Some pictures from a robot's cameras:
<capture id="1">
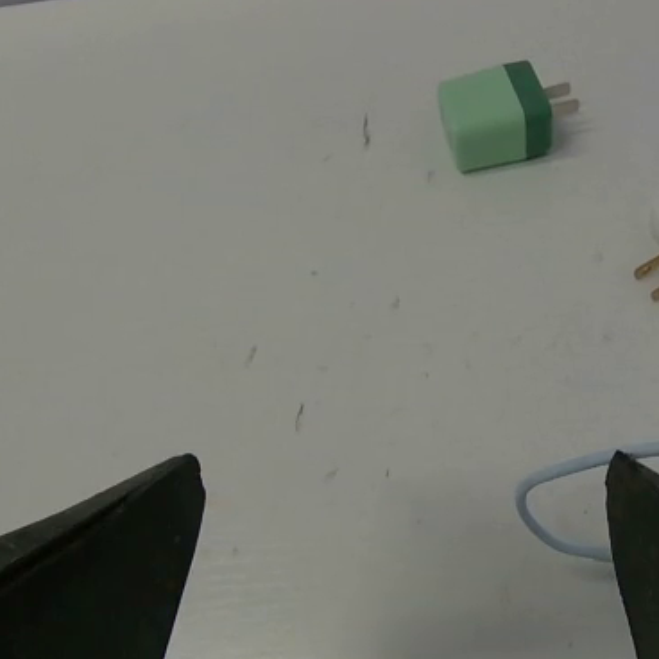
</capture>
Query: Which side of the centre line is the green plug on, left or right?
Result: right
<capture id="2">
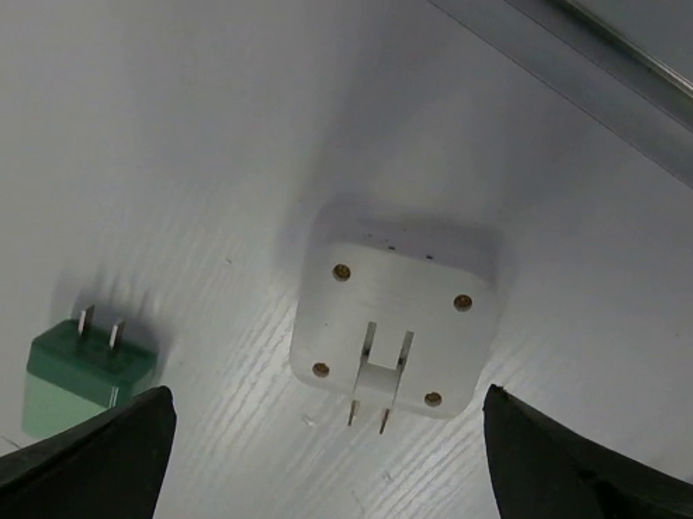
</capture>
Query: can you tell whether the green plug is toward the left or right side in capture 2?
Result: left
